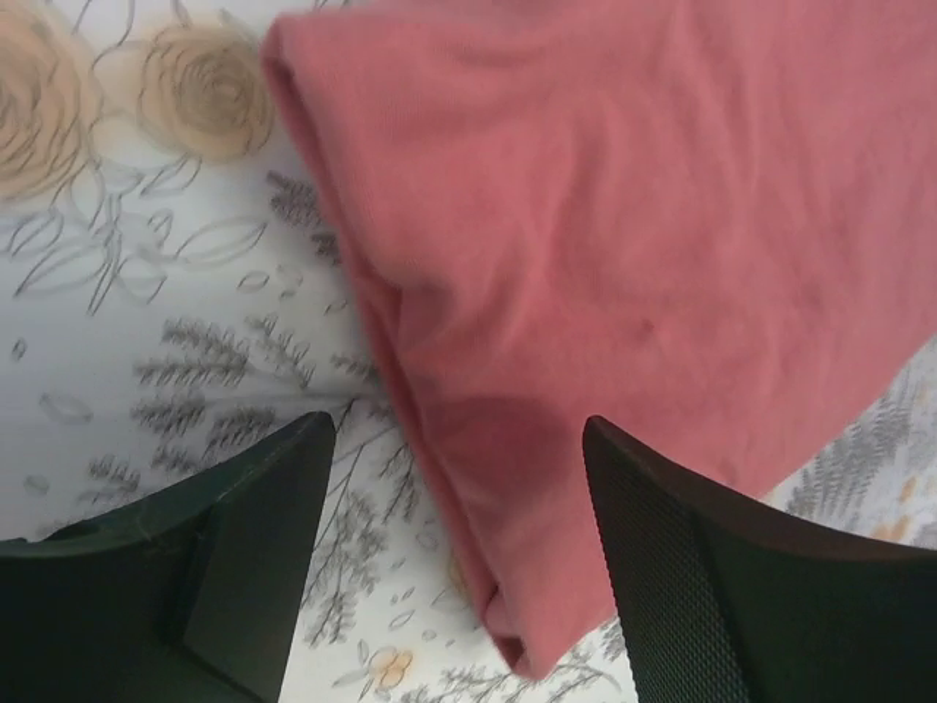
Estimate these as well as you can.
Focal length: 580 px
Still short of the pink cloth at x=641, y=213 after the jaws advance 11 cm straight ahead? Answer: no
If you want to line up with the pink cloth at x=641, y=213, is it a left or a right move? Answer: right
